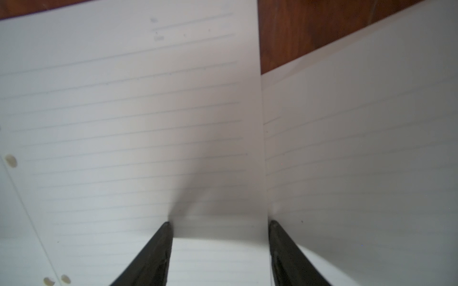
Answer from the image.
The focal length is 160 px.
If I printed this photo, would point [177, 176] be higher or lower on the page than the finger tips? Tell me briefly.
Point [177, 176] is higher in the photo.

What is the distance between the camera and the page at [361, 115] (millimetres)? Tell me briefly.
The camera depth at the page at [361, 115] is 75 mm.

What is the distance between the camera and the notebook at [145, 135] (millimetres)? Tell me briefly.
The camera depth at the notebook at [145, 135] is 84 mm.

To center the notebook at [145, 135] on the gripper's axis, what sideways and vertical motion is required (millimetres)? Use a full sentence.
Before approaching the notebook at [145, 135], the arm must first move 41 mm to the left and 53 mm up.

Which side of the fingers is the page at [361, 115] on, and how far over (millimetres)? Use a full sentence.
The lateral move that lines the hand up with the page at [361, 115] is 64 mm to the right.

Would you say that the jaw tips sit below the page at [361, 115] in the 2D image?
Yes.

